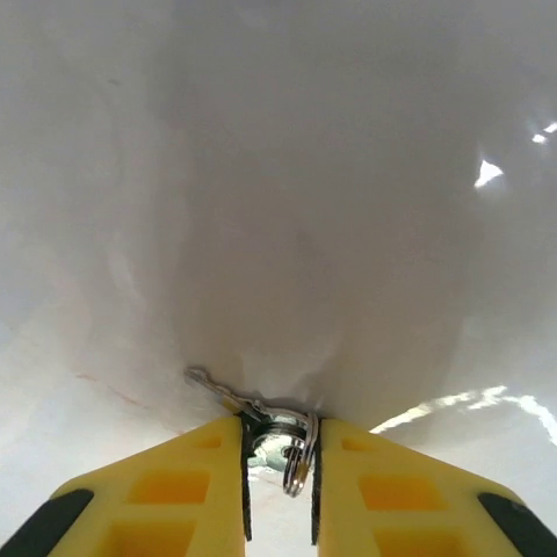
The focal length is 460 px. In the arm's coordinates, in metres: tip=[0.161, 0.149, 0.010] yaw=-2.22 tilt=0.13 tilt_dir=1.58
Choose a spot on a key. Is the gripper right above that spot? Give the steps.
Key: pixel (258, 413)
Going straight down, the gripper lands at: (283, 441)
Gap right in the image ≈ -0.005 m
Gap up in the image ≈ 0.009 m
Image right, in the arm's axes = (cos(yaw), sin(yaw)) = (cos(-2.22), sin(-2.22)) = (-0.605, -0.797)
Image up, in the arm's axes = (-sin(yaw), cos(yaw)) = (0.797, -0.605)
Move = gap right * image right + gap up * image up = -0.005 * (-0.605, -0.797) + 0.009 * (0.797, -0.605) = (0.010, -0.001) m
New position = tip + move = (0.161, 0.149) + (0.010, -0.001) = (0.171, 0.148) m
Length of the move = sqrt(0.010^2 + (-0.001)^2) = 0.010 m
Lined up (within 0.02 m)? 0.010 < 0.02, so yes
